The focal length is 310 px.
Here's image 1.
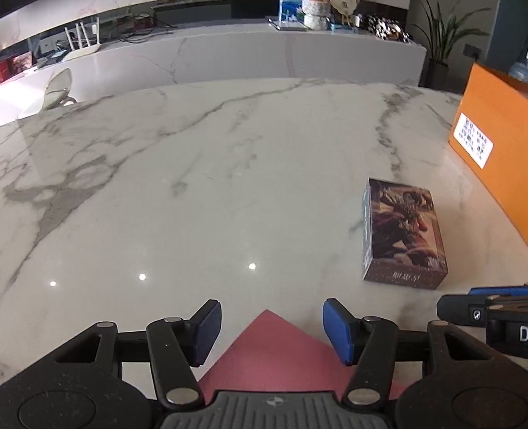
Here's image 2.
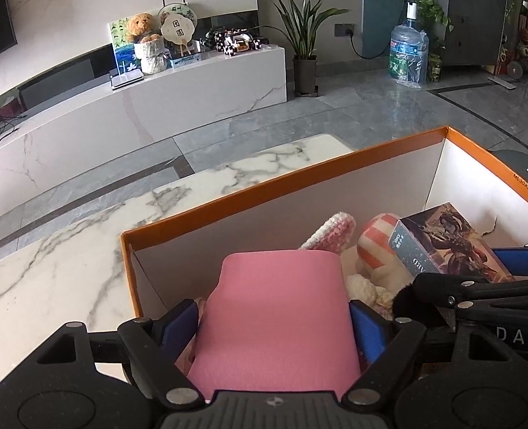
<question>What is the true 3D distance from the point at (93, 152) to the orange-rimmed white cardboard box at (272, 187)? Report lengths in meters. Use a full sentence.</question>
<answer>As the crow flies, the point at (93, 152) to the orange-rimmed white cardboard box at (272, 187) is 1.27 m.</answer>
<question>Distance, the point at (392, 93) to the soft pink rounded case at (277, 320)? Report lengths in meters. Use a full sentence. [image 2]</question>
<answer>The Euclidean distance from the point at (392, 93) to the soft pink rounded case at (277, 320) measures 1.81 m.</answer>
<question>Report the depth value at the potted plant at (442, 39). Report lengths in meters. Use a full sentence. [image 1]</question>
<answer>Looking through the camera, the potted plant at (442, 39) is about 1.32 m away.</answer>
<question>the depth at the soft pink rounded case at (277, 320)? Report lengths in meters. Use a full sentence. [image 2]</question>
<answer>Measured from the camera, the soft pink rounded case at (277, 320) is 0.12 m away.</answer>
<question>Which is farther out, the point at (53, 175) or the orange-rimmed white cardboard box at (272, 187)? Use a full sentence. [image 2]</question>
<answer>Seen from the camera, of the point at (53, 175) and the orange-rimmed white cardboard box at (272, 187) the further one is the point at (53, 175).</answer>
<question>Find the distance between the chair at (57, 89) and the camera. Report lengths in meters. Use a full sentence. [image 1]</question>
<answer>From the lens, the chair at (57, 89) is about 1.03 m away.</answer>
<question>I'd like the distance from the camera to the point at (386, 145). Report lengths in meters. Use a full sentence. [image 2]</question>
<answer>Relative to the camera, the point at (386, 145) sits at a depth of 0.22 m.</answer>
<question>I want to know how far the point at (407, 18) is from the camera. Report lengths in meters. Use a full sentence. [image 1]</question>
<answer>The camera is separated from the point at (407, 18) by 1.41 m.</answer>
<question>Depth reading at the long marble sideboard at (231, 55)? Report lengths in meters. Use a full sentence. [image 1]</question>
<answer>In camera coordinates, the long marble sideboard at (231, 55) has a depth of 1.28 m.</answer>
